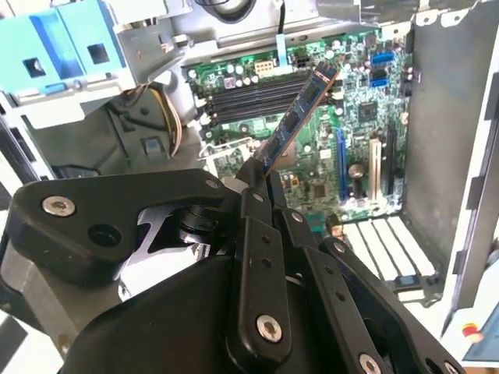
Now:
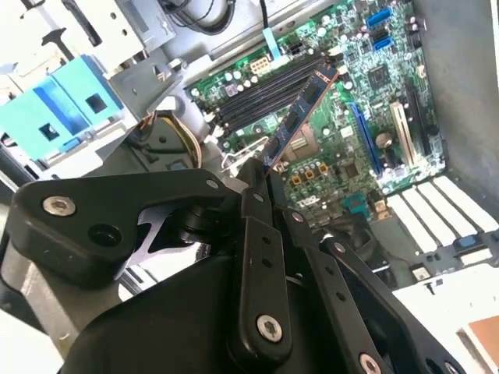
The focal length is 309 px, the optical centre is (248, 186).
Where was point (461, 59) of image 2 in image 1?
[443, 117]
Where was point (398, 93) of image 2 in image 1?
[380, 131]
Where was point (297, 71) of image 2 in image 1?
[297, 83]
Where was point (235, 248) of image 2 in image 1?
on the gripper
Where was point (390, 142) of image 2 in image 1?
[360, 174]
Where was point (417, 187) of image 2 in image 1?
[373, 221]
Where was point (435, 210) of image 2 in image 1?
[384, 246]
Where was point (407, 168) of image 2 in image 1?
[369, 202]
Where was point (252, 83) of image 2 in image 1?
[251, 82]
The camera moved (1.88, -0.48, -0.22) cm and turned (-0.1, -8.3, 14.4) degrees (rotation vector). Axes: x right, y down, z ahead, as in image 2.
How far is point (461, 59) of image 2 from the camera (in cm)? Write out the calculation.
In image 1: (443, 117)
Lens distortion: small
Corrected for the turn = (443, 117) rotated by (0.1, 8.3, -14.4) degrees = (485, 52)
Parallax in x = 485 − 461 = 24 px
Pixels from centre = 485 − 248 = 237 px
Depth = (focal length × move right − pixels from centre × move ahead) / parallax = (309 × 1.88 − 237 × (-0.22)) / 24 = (580.92 − (-52.14)) / 24 = 633.06 / 24 = 26.4 cm
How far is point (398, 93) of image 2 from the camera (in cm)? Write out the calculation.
In image 1: (380, 131)
Lens distortion: small
Corrected for the turn = (380, 131) rotated by (0.1, 8.3, -14.4) degrees = (416, 87)
Parallax in x = 416 − 398 = 18 px
Pixels from centre = 416 − 248 = 168 px
Depth = (focal length × move right − pixels from centre × move ahead) / parallax = (309 × 1.88 − 168 × (-0.22)) / 18 = (580.92 − (-36.96)) / 18 = 617.88 / 18 = 34.3 cm
